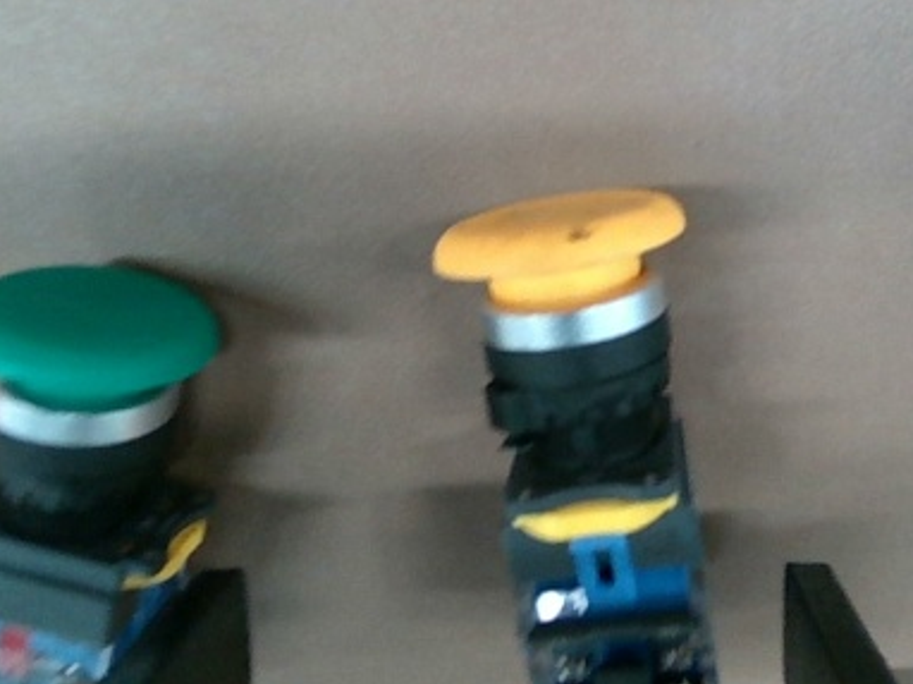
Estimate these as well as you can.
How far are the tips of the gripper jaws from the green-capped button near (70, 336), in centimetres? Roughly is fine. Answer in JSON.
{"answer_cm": 9}
